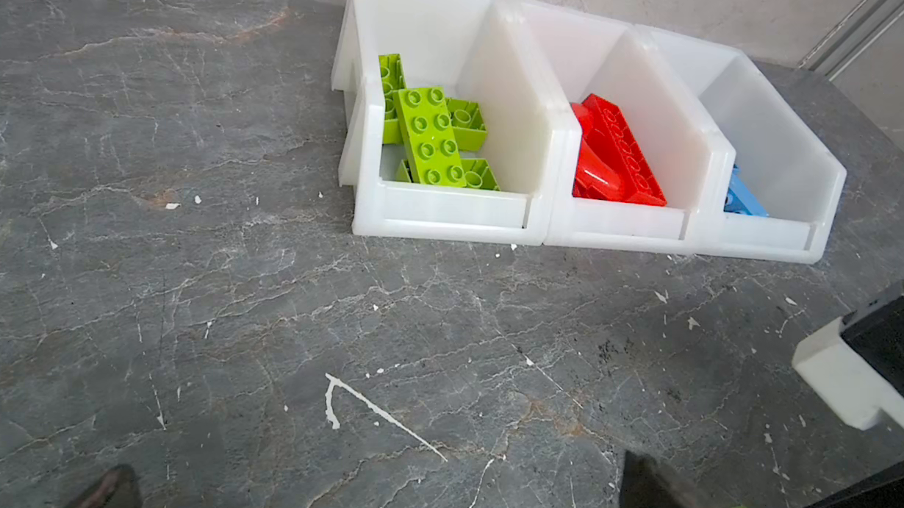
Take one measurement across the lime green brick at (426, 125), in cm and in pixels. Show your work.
Real span ≈ 6.0 cm
Edges: (417, 88), (441, 185)
Apparent span = √((441 - 417)² + (185 - 88)²) = 100 px
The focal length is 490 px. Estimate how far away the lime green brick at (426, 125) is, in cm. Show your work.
Depth = focal length × real span / apparent span = 490 × 6.0 / 100 = 29.4 cm
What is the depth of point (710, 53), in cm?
43.2
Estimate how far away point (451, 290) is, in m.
0.297
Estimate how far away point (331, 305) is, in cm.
27.0
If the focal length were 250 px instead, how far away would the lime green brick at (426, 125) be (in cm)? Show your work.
Depth = focal length × real span / apparent span = 250 × 6.0 / 100 = 15.0 cm
